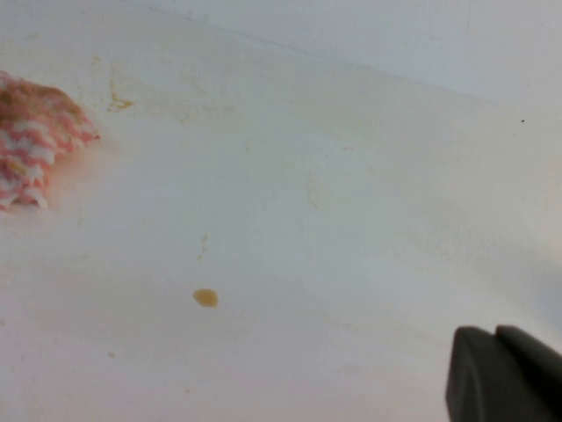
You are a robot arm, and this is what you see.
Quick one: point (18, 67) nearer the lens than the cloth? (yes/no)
no

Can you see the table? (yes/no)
yes

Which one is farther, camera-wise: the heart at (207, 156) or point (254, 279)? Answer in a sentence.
I don't see a heart.

